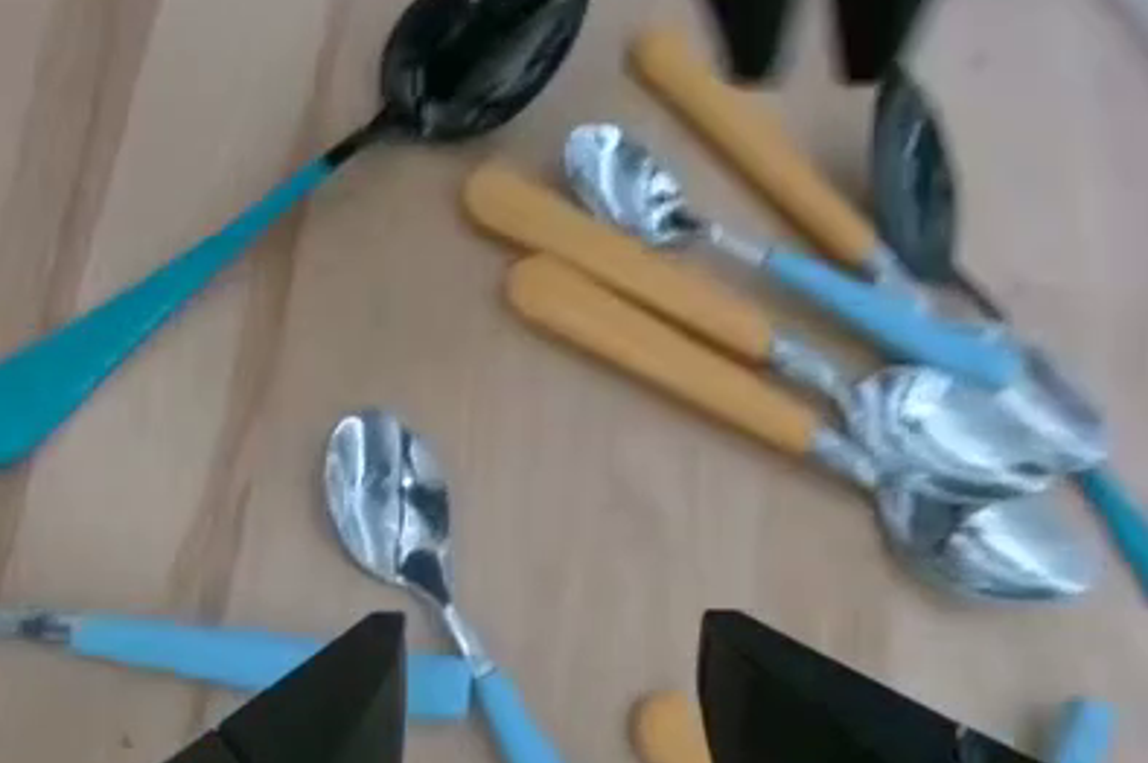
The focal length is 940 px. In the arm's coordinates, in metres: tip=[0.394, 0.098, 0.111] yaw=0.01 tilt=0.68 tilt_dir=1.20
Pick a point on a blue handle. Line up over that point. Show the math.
Blue handle: at (237, 659)
Spot straight below the gripper: (362, 690)
Error right in the picture ≈ -0.029 m
Error up in the picture ≈ 0.005 m
Picture right, in the arm's axes = (cos(yaw), sin(yaw)) = (cos(0.01), sin(0.01)) = (1.000, 0.010)
Picture up, in the arm's axes = (-sin(yaw), cos(yaw)) = (-0.010, 1.000)
Move = error right × picture right + error up × picture up = -0.029 × (1.000, 0.010) + 0.005 × (-0.010, 1.000) = (-0.029, 0.005) m
Goal = tip + move = (0.394, 0.098) + (-0.029, 0.005) = (0.365, 0.103) m
Length of the move = √((-0.029)² + 0.005²) = 0.029 m
Already lined up (within 0.02 m)? 0.029 ≥ 0.02, so no
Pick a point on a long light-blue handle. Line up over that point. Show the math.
Long light-blue handle: at (916, 336)
Spot straight below the gripper: (362, 690)
Error right in the picture ≈ 0.167 m
Error up in the picture ≈ 0.107 m
Picture right, in the arm's axes = (cos(yaw), sin(yaw)) = (cos(0.01), sin(0.01)) = (1.000, 0.010)
Picture up, in the arm's axes = (-sin(yaw), cos(yaw)) = (-0.010, 1.000)
Move = error right × picture right + error up × picture up = 0.167 × (1.000, 0.010) + 0.107 × (-0.010, 1.000) = (0.166, 0.109) m
Goal = tip + move = (0.394, 0.098) + (0.166, 0.109) = (0.560, 0.207) m
Length of the move = √(0.166² + 0.109²) = 0.199 m
Already lined up (within 0.02 m)? 0.199 ≥ 0.02, so no
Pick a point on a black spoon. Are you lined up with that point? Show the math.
Black spoon: at (485, 33)
Spot straight below the gripper: (362, 690)
Error right in the picture ≈ 0.025 m
Error up in the picture ≈ 0.168 m
Picture right, in the arm's axes = (cos(yaw), sin(yaw)) = (cos(0.01), sin(0.01)) = (1.000, 0.010)
Picture up, in the arm's axes = (-sin(yaw), cos(yaw)) = (-0.010, 1.000)
Move = error right × picture right + error up × picture up = 0.025 × (1.000, 0.010) + 0.168 × (-0.010, 1.000) = (0.023, 0.168) m
Goal = tip + move = (0.394, 0.098) + (0.023, 0.168) = (0.417, 0.266) m
Length of the move = √(0.023² + 0.168²) = 0.170 m
Lined up (within 0.02 m)? 0.170 ≥ 0.02, so no
